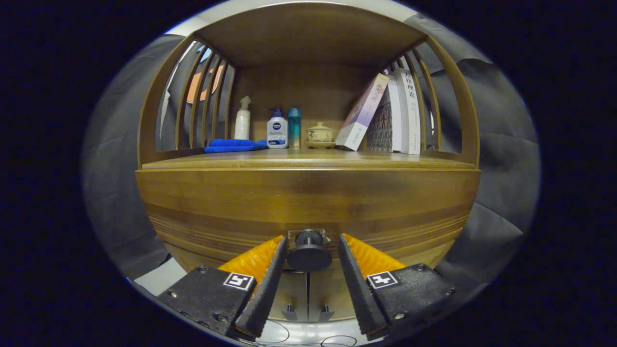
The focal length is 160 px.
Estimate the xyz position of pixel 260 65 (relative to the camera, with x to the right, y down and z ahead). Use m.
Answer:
(-0.194, -0.470, 0.402)

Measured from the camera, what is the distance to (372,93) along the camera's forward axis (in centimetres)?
29.2

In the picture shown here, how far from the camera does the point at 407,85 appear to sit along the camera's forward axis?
0.267m

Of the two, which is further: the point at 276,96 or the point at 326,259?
the point at 276,96

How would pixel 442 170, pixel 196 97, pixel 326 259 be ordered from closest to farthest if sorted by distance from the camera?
pixel 326 259 → pixel 442 170 → pixel 196 97

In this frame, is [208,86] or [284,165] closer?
[284,165]

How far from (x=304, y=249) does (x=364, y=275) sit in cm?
5.2

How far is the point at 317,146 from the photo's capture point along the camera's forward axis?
0.411 metres

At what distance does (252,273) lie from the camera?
7.2 centimetres

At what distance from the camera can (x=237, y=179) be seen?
0.123 meters

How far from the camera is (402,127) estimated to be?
0.316m

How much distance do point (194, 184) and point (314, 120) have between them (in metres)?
0.427

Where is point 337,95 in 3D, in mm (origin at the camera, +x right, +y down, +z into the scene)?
(84, -313, 454)

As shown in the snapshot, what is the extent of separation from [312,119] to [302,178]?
1.322 ft

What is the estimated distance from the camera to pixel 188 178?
121mm

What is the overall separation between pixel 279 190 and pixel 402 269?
0.114 meters

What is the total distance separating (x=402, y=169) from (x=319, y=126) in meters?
0.322

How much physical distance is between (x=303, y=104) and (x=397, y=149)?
331 mm

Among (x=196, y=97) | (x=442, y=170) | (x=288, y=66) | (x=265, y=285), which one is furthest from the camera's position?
(x=288, y=66)

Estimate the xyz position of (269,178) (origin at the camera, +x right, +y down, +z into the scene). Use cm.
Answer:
(-3.6, 0.2, 12.5)

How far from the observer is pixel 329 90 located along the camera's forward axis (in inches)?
17.69

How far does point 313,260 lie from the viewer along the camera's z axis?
0.107 meters

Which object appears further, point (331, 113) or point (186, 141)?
point (331, 113)
